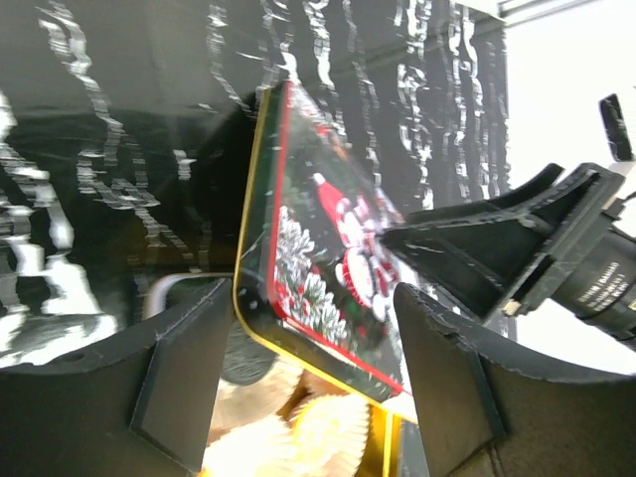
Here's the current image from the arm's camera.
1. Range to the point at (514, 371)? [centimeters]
Approximately 6.9 centimeters.
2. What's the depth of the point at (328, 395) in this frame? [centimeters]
Roughly 25.9 centimeters.
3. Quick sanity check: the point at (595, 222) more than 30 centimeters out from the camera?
Nope.
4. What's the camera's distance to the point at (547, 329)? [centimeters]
Close to 63.4 centimeters.
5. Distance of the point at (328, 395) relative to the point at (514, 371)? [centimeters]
Roughly 20.8 centimeters in a straight line.
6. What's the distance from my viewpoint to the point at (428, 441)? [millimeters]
The point at (428, 441) sits about 107 millimeters away.
